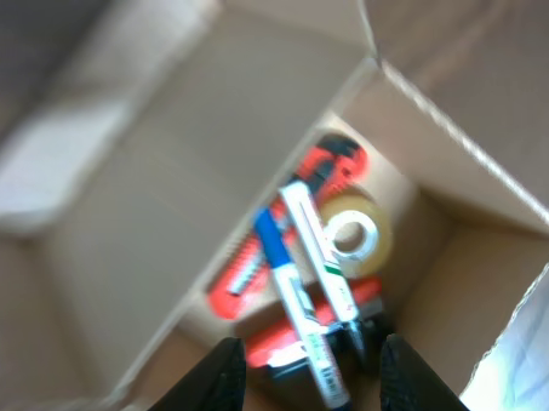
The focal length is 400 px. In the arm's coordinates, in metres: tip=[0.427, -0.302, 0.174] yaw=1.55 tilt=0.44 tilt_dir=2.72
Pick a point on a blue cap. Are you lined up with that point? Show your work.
Blue cap: pixel (278, 258)
Spot straight below the gripper: (260, 254)
Gap right in the image: about 0.010 m
Gap up in the image: about 0.000 m
Image right, in the arm's axes = (cos(yaw), sin(yaw)) = (cos(1.55), sin(1.55)) = (0.021, 1.000)
Image up, in the arm's axes = (-sin(yaw), cos(yaw)) = (-1.000, 0.021)
Move = gap right * image right + gap up * image up = 0.010 * (0.021, 1.000) + 0.000 * (-1.000, 0.021) = (0.000, 0.010) m
Target = tip + move = (0.427, -0.302) + (0.000, 0.010) = (0.427, -0.292) m
Length of the move = sqrt(0.000^2 + 0.010^2) = 0.010 m
Lined up (within 0.02 m)? 0.010 < 0.02, so yes
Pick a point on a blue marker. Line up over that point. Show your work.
Blue marker: pixel (297, 303)
Spot straight below the gripper: (260, 254)
Gap right in the image: about 0.022 m
Gap up in the image: about -0.028 m
Image right, in the arm's axes = (cos(yaw), sin(yaw)) = (cos(1.55), sin(1.55)) = (0.021, 1.000)
Image up, in the arm's axes = (-sin(yaw), cos(yaw)) = (-1.000, 0.021)
Move = gap right * image right + gap up * image up = 0.022 * (0.021, 1.000) + (-0.028) * (-1.000, 0.021) = (0.028, 0.021) m
Target = tip + move = (0.427, -0.302) + (0.028, 0.021) = (0.455, -0.281) m
Length of the move = sqrt(0.028^2 + 0.021^2) = 0.035 m
Lined up to begin with (within 0.02 m)? 0.035 >= 0.02, so no
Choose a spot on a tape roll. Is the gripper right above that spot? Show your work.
Tape roll: pixel (348, 210)
Spot straight below the gripper: (260, 254)
Gap right in the image: about 0.057 m
Gap up in the image: about 0.030 m
Image right, in the arm's axes = (cos(yaw), sin(yaw)) = (cos(1.55), sin(1.55)) = (0.021, 1.000)
Image up, in the arm's axes = (-sin(yaw), cos(yaw)) = (-1.000, 0.021)
Move = gap right * image right + gap up * image up = 0.057 * (0.021, 1.000) + 0.030 * (-1.000, 0.021) = (-0.029, 0.058) m
Target = tip + move = (0.427, -0.302) + (-0.029, 0.058) = (0.398, -0.244) m
Length of the move = sqrt((-0.029)^2 + 0.058^2) = 0.065 m
Lined up (within 0.02 m)? 0.065 >= 0.02, so no
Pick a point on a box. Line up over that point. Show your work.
Box: pixel (281, 78)
Spot straight below the gripper: (260, 254)
Gap right in the image: about 0.005 m
Gap up in the image: about 0.096 m
Image right, in the arm's axes = (cos(yaw), sin(yaw)) = (cos(1.55), sin(1.55)) = (0.021, 1.000)
Image up, in the arm's axes = (-sin(yaw), cos(yaw)) = (-1.000, 0.021)
Move = gap right * image right + gap up * image up = 0.005 * (0.021, 1.000) + 0.096 * (-1.000, 0.021) = (-0.096, 0.007) m
Target = tip + move = (0.427, -0.302) + (-0.096, 0.007) = (0.331, -0.295) m
Length of the move = sqrt((-0.096)^2 + 0.007^2) = 0.096 m
Lined up to begin with (within 0.02 m)? 0.096 >= 0.02, so no
